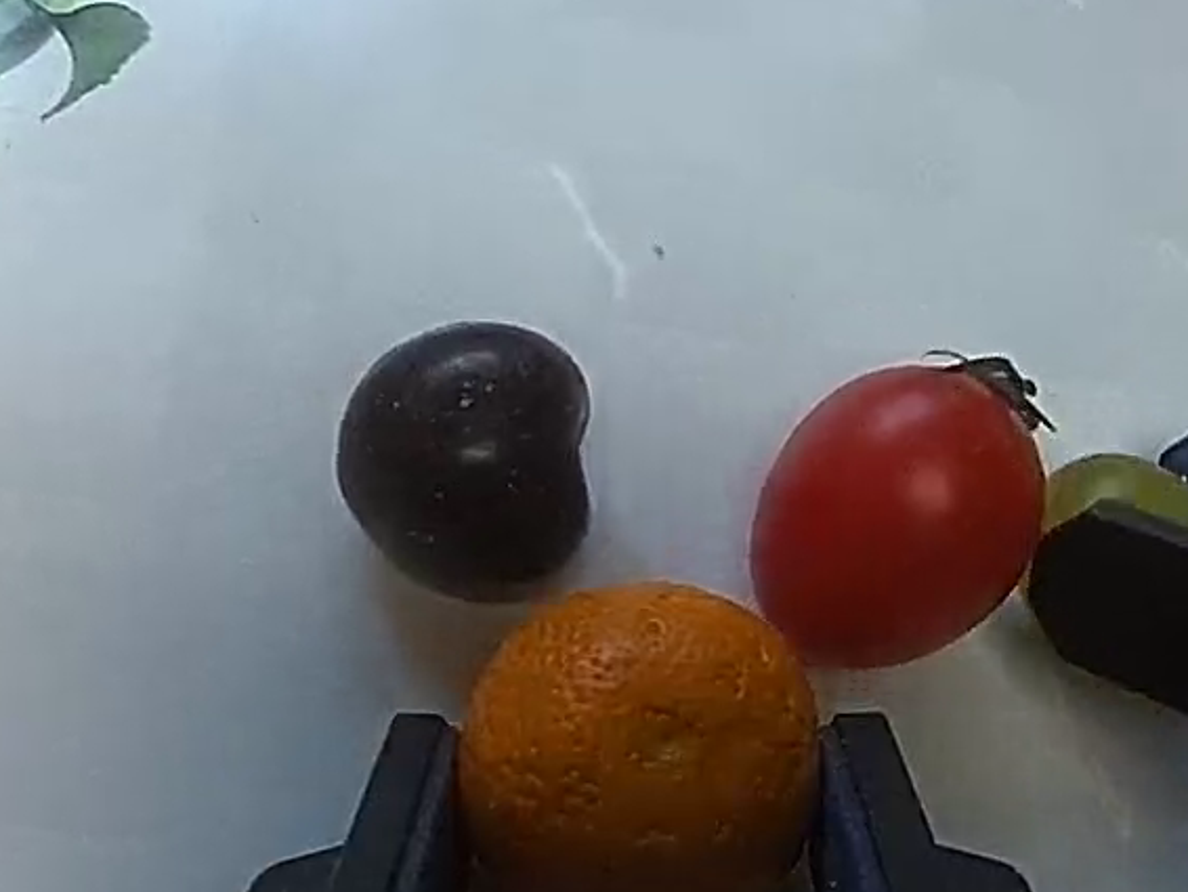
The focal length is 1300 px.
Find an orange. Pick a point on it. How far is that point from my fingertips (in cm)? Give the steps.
Where the fingertips would meet: at (631, 757), depth ≈ 13.1 cm
Orange: at (634, 771), depth ≈ 10.3 cm
Ahead = object depth - fingertip depth = 10.3 - 13.1 = -2.8 cm
Right of the fingertips ≈ 0.0 cm
Down from the fingertips ≈ -0.6 cm
Straight-line distance = √(ahead² + right² + down²) = √((-2.8)² + 0.0² + (-0.6)²) = 2.9 cm
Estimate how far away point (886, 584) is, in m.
0.128
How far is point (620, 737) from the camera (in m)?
0.104
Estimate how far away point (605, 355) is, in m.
0.160
